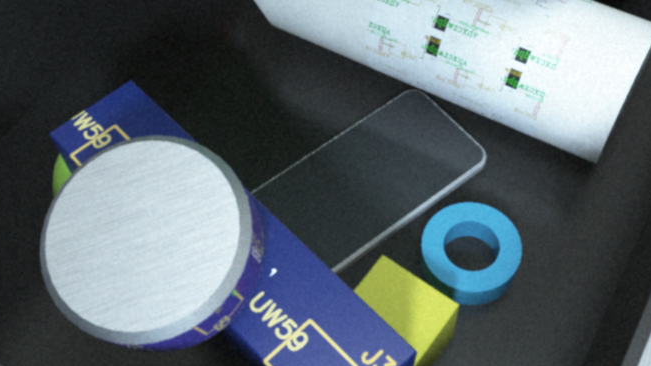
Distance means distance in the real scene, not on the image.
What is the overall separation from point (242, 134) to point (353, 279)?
128 mm

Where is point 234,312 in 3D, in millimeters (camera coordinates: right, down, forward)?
(-37, 52, 313)

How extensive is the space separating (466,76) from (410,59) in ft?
0.121

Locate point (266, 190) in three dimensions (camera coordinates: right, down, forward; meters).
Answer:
(-0.036, 0.005, 0.475)

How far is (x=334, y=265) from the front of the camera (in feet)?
1.461

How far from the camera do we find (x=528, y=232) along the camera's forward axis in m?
0.456

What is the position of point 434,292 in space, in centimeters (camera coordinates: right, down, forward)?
(5.6, 5.6, 39.0)

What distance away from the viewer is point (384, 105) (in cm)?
50.3

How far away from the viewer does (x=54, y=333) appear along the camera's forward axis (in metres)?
0.445

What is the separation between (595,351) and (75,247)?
24.5 centimetres

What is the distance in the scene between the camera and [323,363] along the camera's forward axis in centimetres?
31.1

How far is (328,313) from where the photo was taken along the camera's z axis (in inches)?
12.67

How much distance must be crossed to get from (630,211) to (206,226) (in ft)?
0.920

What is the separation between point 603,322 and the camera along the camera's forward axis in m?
0.407

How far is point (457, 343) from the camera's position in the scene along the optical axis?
424 mm

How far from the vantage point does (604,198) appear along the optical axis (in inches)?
18.28
